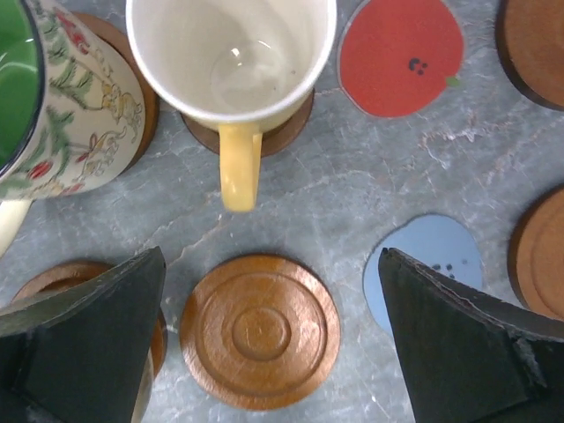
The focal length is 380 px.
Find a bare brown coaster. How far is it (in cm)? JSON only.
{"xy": [259, 321], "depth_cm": 26.2}
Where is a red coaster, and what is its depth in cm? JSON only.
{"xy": [402, 43], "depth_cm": 24.9}
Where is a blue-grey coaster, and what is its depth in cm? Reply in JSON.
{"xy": [434, 238], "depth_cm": 26.0}
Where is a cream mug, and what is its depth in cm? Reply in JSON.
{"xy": [231, 55], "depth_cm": 23.7}
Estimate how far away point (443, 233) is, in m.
0.260
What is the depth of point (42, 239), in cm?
26.0
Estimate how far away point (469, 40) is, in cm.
25.1
